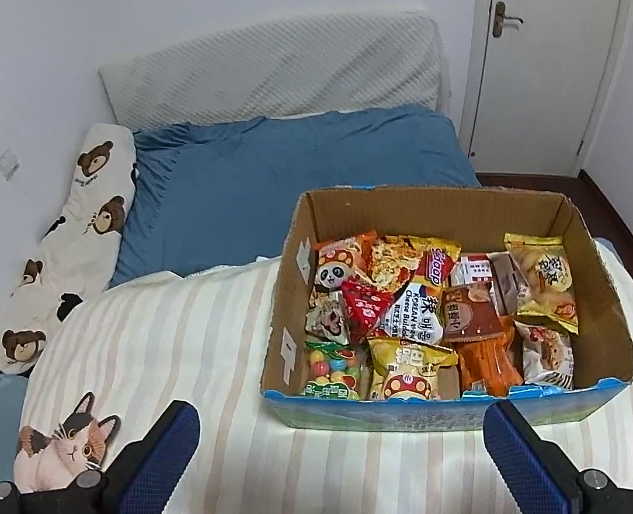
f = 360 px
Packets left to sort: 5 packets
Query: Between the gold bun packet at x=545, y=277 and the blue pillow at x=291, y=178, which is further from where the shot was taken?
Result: blue pillow
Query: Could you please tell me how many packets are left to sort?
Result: There are 5 packets left to sort.
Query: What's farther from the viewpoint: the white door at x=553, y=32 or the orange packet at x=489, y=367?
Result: white door
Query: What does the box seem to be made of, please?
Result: It seems to be cardboard.
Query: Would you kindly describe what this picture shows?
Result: An open box of assorted packaged snacks sits on a bed with a striped cover, with two dark gripper fingers at the bottom edge and a door in the background.
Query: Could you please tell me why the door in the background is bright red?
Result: The door is actually white, not red.
